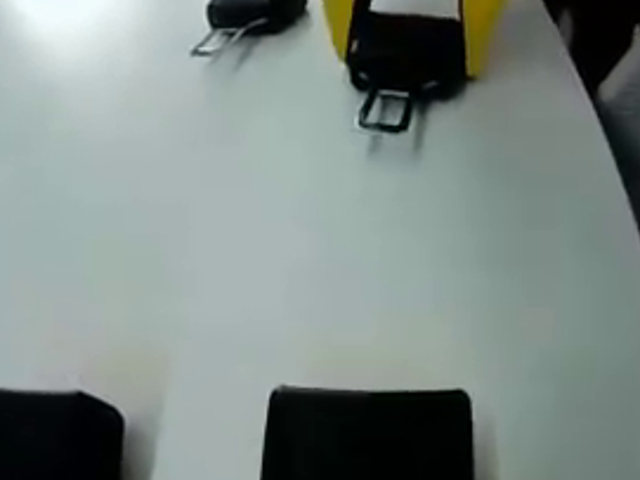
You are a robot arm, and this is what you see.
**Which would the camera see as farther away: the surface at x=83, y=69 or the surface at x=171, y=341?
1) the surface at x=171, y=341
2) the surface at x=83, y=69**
2)

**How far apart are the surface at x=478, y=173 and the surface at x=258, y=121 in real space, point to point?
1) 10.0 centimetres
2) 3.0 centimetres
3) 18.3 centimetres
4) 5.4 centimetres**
1)

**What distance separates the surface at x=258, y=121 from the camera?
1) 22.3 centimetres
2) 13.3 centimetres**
1)

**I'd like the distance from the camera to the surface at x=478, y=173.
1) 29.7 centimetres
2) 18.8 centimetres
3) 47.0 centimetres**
2)

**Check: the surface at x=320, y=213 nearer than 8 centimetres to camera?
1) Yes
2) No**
2)

